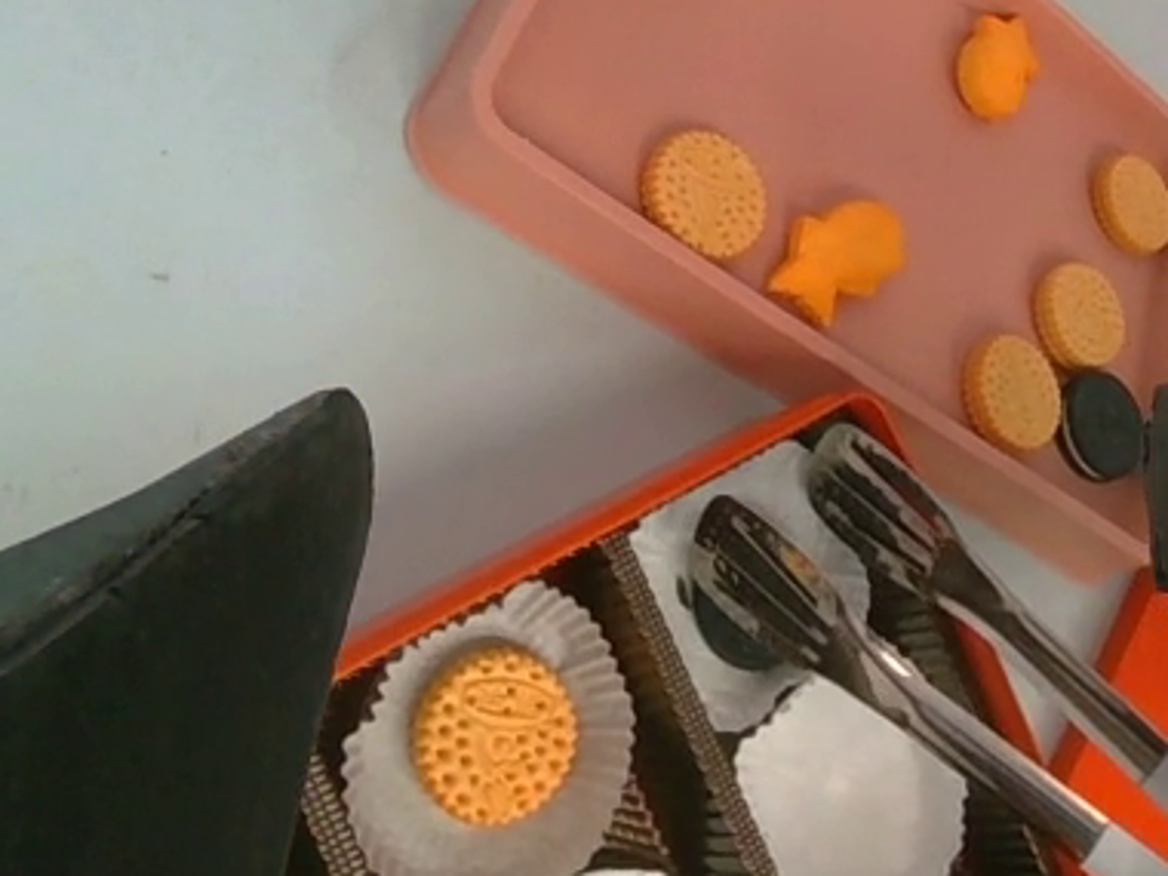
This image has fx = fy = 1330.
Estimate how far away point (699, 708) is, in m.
0.390
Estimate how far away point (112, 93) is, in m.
0.381
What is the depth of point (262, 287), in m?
0.392
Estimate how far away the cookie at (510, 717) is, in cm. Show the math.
Actual size ≈ 4.7 cm
Endpoints: (431, 797), (555, 673)
Size in pixels = √((555 - 431)² + (797 - 673)²) = 175 px
Distance = focal length × actual size / size in pixels = 1330 × 4.7 / 175 = 35.7 cm
